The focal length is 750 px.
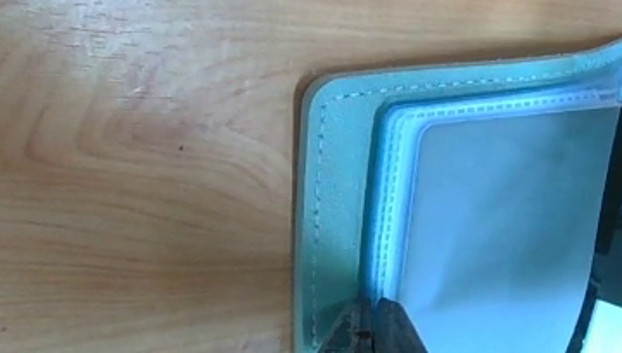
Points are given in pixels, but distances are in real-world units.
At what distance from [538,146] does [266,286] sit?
62mm

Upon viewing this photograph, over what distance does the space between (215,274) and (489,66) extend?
64mm

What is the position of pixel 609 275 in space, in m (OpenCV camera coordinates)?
(0.071, 0.024, 0.171)

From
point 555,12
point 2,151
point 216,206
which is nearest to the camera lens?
point 2,151

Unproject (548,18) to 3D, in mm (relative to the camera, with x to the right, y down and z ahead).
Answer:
(48, -32, 150)

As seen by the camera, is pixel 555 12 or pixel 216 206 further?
pixel 555 12

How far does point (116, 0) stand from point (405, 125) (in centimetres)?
5.3

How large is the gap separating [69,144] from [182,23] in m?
0.023

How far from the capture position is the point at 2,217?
0.350 feet

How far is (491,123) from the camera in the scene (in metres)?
0.143

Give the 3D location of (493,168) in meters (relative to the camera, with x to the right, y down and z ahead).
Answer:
(0.037, -0.002, 0.147)

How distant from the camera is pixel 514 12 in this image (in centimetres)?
14.4

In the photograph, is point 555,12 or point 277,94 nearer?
point 277,94

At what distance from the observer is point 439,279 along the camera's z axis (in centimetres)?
15.1

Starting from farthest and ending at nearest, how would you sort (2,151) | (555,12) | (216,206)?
1. (555,12)
2. (216,206)
3. (2,151)

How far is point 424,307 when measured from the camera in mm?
153

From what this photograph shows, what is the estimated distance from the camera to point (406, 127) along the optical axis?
0.438 ft

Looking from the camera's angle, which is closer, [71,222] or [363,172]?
[71,222]

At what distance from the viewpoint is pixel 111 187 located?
11.4 cm

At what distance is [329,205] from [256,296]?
21mm

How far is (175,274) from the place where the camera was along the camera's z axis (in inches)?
4.94

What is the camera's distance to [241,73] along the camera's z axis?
0.387 ft

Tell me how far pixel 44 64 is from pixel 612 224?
127 mm
